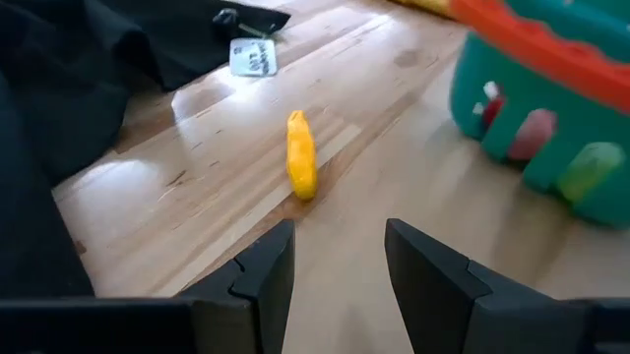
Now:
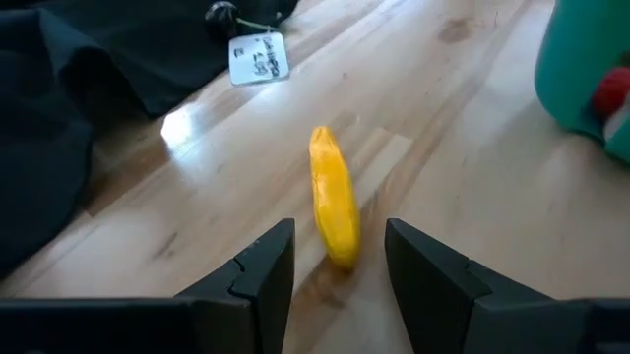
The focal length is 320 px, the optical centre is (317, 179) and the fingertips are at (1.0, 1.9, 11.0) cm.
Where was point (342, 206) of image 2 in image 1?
[306, 160]
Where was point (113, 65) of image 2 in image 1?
[150, 47]
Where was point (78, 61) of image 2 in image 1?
[125, 40]
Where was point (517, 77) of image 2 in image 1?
[442, 97]
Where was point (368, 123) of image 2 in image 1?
[332, 114]
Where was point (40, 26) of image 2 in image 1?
[86, 8]
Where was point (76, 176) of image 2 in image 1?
[111, 124]
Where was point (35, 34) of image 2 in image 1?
[80, 14]
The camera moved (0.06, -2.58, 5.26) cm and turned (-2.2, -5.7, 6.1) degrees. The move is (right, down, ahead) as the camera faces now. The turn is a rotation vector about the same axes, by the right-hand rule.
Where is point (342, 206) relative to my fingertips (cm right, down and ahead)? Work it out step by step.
Same point in image 1: (306, 160)
Lens distortion: small
Corrected for the turn = (306, 160) rotated by (2.2, 5.7, -6.1) degrees = (335, 147)
Parallax in y = 147 - 206 = -59 px
Pixels from centre = 147 - 179 = -32 px
Depth = (focal length * move down - pixels from centre * move ahead) / parallax = (320 * (-2.58) - (-32) * 5.26) / (-59) = (-825.6 - (-168.32)) / (-59) = -657.28 / (-59) = 11.1 cm
Right of the camera = (x - centre x) * depth / focal length = (342 - 317) * 11.1 / 320 = 0.9 cm
Down from the camera = (y - centre y) * depth / focal length = (206 - 179) * 11.1 / 320 = 0.9 cm
Offset = (right, down, depth) - fingertips = (0.9, 0.9, 11.1) - (1.0, 1.9, 11.0) = (-0.1, -1.0, 0.1) cm
Is that point where the fingertips would close? maybe
